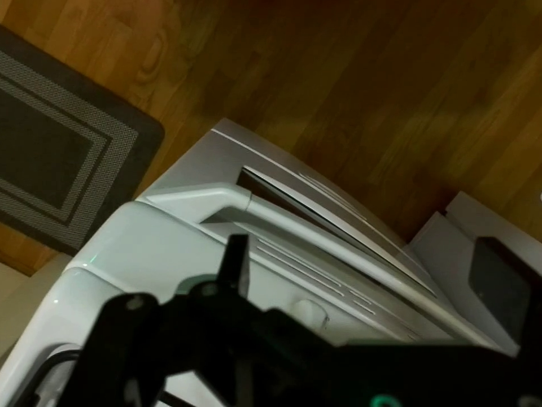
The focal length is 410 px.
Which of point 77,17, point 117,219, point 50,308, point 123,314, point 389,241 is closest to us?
point 123,314

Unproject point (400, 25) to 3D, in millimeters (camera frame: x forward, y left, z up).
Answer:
(1059, -332, 456)

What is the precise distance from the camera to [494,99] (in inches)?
43.79

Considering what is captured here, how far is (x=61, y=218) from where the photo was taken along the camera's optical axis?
4.015 ft

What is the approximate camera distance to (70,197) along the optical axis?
1.20 metres

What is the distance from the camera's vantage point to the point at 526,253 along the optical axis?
0.80 meters

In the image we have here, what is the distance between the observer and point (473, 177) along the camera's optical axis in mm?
1179

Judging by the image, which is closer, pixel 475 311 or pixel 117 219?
pixel 117 219

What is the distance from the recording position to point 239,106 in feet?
3.71

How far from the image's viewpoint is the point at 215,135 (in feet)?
2.67

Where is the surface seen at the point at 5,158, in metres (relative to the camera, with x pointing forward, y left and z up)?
(1.172, 0.737, 0.125)

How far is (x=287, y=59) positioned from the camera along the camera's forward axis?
109.0 centimetres

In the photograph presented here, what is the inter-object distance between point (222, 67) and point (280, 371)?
1098mm

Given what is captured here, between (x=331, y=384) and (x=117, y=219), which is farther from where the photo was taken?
(x=117, y=219)

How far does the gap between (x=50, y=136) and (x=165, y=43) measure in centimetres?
40.7

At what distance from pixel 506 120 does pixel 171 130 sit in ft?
3.03

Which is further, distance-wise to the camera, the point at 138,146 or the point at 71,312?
the point at 138,146

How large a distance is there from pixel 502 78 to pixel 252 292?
3.488ft

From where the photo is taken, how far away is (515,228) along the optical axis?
863 millimetres

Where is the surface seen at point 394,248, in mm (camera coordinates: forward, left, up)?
(886, -267, -97)

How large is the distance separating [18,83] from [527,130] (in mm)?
1381

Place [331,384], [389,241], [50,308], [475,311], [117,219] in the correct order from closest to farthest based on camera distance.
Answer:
[331,384], [50,308], [117,219], [475,311], [389,241]

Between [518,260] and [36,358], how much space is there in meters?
0.29
